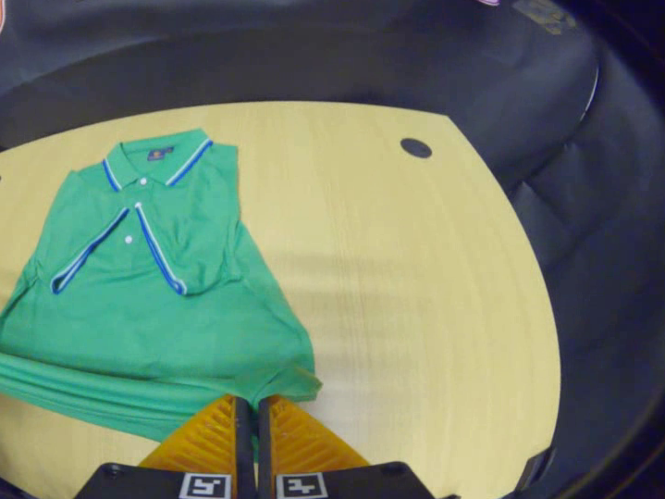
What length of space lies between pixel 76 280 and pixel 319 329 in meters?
0.281

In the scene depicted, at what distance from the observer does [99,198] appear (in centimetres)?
31.0

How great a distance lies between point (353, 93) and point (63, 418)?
714 millimetres

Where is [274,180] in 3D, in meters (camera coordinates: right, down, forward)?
(-0.072, -0.101, 0.372)

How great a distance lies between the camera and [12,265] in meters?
0.227

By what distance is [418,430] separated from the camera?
0.752 feet

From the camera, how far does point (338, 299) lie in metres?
0.293

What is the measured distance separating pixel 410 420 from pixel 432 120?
57.9cm

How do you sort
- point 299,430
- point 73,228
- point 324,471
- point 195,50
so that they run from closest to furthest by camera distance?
point 324,471 → point 299,430 → point 73,228 → point 195,50

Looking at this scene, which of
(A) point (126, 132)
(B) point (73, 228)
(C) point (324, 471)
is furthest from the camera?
(A) point (126, 132)

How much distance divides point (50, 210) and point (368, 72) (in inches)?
23.34

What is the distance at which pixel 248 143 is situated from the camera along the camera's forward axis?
41.6 cm

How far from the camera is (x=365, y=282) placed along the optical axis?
0.308 metres

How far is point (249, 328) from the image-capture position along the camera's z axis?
25.8cm

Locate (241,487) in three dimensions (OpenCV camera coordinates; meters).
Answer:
(-0.020, 0.079, 0.057)

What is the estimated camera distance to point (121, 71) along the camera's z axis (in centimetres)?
33.5

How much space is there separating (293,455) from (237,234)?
26.6 centimetres

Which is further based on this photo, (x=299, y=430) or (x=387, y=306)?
(x=387, y=306)

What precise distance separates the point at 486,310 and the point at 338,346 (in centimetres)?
19.0

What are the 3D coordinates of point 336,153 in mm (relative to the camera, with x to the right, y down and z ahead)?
(12, -161, 424)

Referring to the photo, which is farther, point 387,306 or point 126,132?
point 126,132

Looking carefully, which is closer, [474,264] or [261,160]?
[474,264]

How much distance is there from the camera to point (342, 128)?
46.9 centimetres
